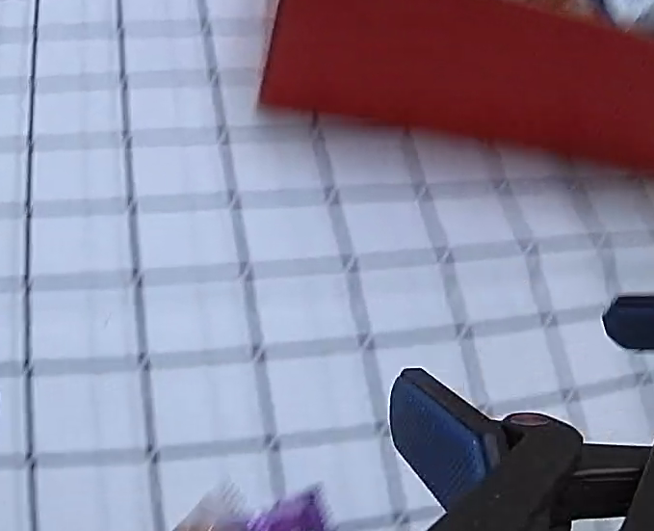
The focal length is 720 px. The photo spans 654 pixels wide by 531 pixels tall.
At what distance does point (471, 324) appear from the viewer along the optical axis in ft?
1.10

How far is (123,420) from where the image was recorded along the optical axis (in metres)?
0.28

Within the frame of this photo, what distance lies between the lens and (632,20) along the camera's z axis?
37.3 cm

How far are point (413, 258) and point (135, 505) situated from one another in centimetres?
17.0

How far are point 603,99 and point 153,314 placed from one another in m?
0.24

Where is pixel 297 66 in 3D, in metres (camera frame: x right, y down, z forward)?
(-0.013, -0.094, 0.337)

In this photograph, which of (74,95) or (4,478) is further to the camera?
(74,95)

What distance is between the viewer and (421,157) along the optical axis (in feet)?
1.23

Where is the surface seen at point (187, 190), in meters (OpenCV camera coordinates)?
(-0.065, -0.035, 0.332)

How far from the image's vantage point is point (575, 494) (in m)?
0.09

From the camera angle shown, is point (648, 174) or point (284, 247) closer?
point (284, 247)

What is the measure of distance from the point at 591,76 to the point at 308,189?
152 millimetres

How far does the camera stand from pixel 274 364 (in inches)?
11.91

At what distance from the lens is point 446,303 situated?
0.34 meters

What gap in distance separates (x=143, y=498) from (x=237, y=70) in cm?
22.6

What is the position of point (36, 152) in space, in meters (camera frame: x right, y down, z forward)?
(-0.139, -0.054, 0.323)

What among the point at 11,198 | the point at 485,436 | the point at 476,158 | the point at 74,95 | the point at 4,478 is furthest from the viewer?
the point at 476,158

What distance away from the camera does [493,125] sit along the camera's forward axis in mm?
373

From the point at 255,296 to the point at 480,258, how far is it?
11.4cm

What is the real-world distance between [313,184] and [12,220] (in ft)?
0.47

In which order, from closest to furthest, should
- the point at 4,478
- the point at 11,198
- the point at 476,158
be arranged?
1. the point at 4,478
2. the point at 11,198
3. the point at 476,158

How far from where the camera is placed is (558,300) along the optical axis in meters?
0.35

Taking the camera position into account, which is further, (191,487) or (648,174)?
(648,174)
